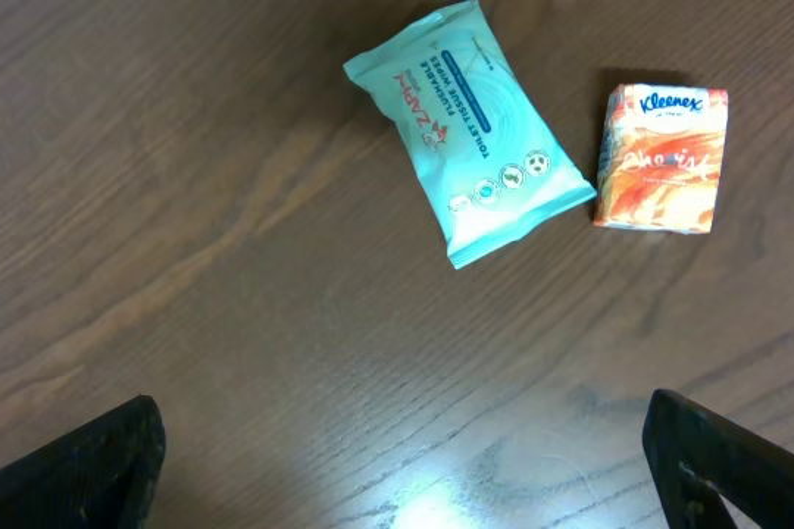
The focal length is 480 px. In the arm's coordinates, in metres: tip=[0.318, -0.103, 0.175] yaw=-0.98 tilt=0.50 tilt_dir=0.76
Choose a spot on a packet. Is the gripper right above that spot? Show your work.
Packet: at (666, 119)
Where the gripper would land: (427, 343)
Offset right in the image ≈ 0.122 m
Offset up in the image ≈ 0.116 m
Image right, in the arm's axes = (cos(yaw), sin(yaw)) = (cos(-0.98), sin(-0.98)) = (0.557, -0.830)
Image up, in the arm's axes = (-sin(yaw), cos(yaw)) = (0.830, 0.557)
Move = offset right × image right + offset up × image up = 0.122 × (0.557, -0.830) + 0.116 × (0.830, 0.557) = (0.164, -0.037) m
Target = tip + move = (0.318, -0.103) + (0.164, -0.037) = (0.482, -0.140) m
Distance to move = √(0.164² + (-0.037)²) = 0.168 m
Lined up (within 0.02 m)? 0.168 ≥ 0.02, so no
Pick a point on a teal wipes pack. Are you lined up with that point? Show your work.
Teal wipes pack: at (503, 181)
Where the gripper would land: (427, 343)
Offset right in the image ≈ 0.040 m
Offset up in the image ≈ 0.087 m
Image right, in the arm's axes = (cos(yaw), sin(yaw)) = (cos(-0.98), sin(-0.98)) = (0.557, -0.830)
Image up, in the arm's axes = (-sin(yaw), cos(yaw)) = (0.830, 0.557)
Move = offset right × image right + offset up × image up = 0.040 × (0.557, -0.830) + 0.087 × (0.830, 0.557) = (0.094, 0.015) m
Target = tip + move = (0.318, -0.103) + (0.094, 0.015) = (0.412, -0.088) m
Distance to move = √(0.094² + 0.015²) = 0.095 m
Lined up (within 0.02 m)? 0.095 ≥ 0.02, so no
